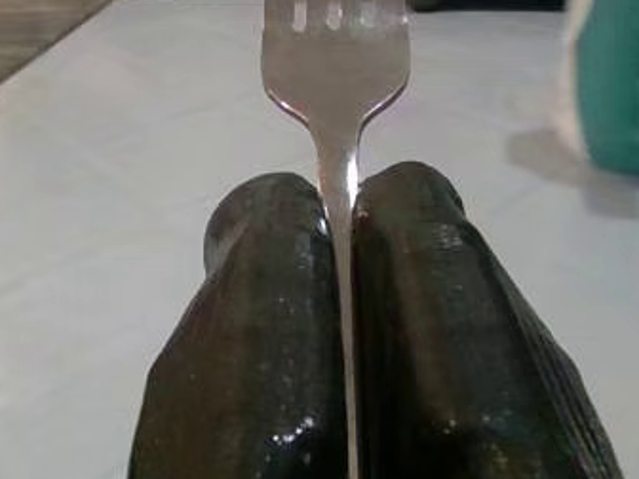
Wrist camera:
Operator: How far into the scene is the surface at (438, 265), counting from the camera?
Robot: about 7.3 centimetres
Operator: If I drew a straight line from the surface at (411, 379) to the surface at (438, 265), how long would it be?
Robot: about 1.3 centimetres
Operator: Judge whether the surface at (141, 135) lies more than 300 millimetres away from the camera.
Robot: yes
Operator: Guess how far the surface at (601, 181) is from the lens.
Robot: about 38.1 centimetres
